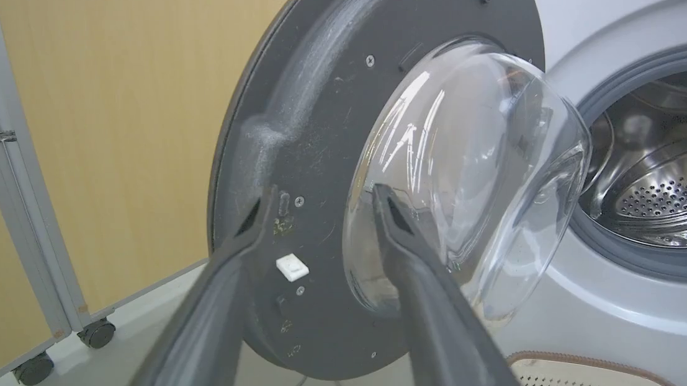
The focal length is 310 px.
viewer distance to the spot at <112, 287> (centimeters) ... 64.7
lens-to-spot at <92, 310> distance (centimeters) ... 62.4
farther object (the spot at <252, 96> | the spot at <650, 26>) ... spot at <650, 26>
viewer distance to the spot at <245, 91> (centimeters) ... 18.3
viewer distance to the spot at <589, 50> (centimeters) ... 42.2
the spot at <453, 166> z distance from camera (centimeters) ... 24.1
